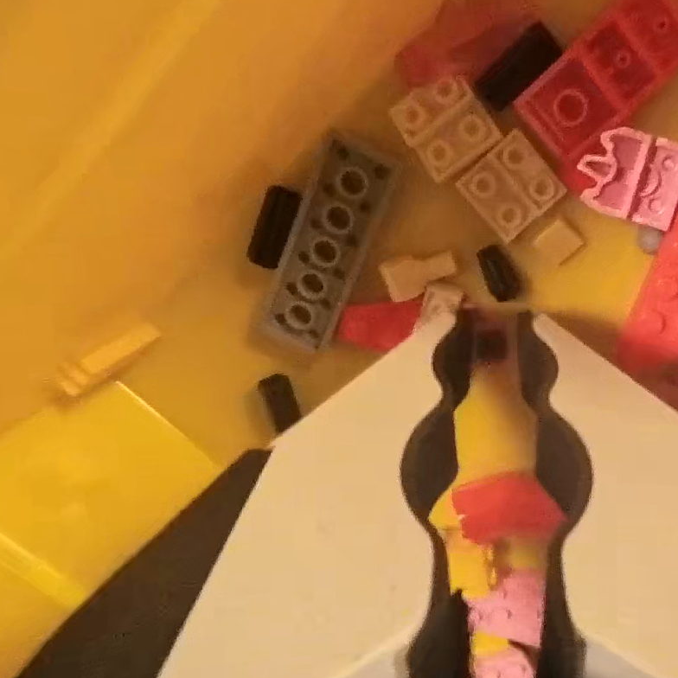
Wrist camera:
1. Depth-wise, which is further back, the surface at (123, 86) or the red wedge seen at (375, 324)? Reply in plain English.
Ranking the surface at (123, 86) and the red wedge seen at (375, 324) by depth, the farther comes out as the red wedge seen at (375, 324).
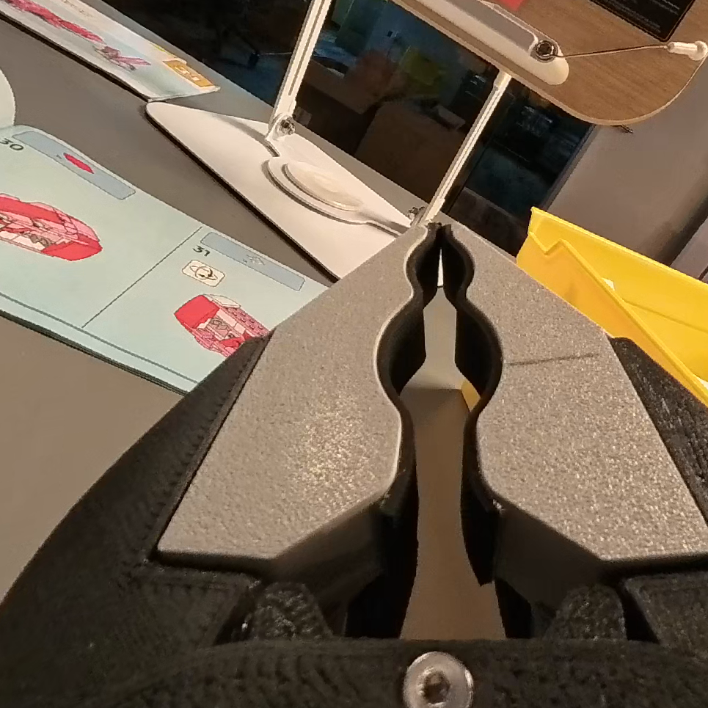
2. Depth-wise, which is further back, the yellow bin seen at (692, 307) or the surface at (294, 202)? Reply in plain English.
Ranking the yellow bin seen at (692, 307) and the surface at (294, 202) by depth, the farther comes out as the surface at (294, 202).
